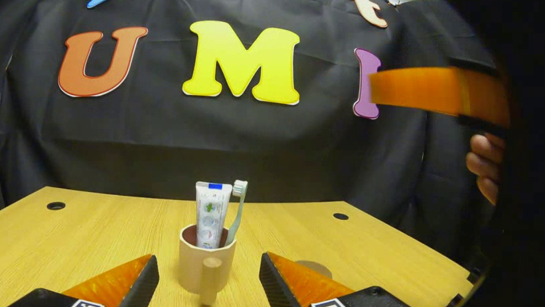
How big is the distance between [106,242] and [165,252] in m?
0.11

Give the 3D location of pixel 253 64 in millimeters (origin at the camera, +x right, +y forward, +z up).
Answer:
(-38, 576, 295)

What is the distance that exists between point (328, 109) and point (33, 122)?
0.95 m

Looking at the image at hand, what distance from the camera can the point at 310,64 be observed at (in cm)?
65.2

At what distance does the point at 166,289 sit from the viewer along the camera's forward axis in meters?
0.19

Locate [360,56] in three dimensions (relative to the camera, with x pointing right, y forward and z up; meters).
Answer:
(0.379, 0.711, 0.431)

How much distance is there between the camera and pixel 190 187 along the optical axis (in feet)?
1.79

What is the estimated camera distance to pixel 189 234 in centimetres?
23.7

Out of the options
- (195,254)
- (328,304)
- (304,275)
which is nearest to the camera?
(328,304)

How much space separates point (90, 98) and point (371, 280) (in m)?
0.81

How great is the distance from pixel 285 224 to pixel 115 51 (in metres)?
0.71

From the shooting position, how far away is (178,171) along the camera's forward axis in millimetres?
528

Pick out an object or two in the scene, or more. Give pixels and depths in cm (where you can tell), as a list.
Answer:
- toothbrush (240,191)
- white toothpaste tube (212,214): 24.2 cm
- wooden desktop (56,245): 17.3 cm
- round brown coaster (314,267)
- beige cup (205,263): 17.4 cm

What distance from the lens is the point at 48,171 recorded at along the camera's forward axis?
36.6 centimetres

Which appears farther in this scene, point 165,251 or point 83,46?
point 83,46

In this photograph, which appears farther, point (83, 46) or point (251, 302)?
point (83, 46)

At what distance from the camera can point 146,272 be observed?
93 millimetres

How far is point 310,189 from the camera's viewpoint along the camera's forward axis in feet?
2.27
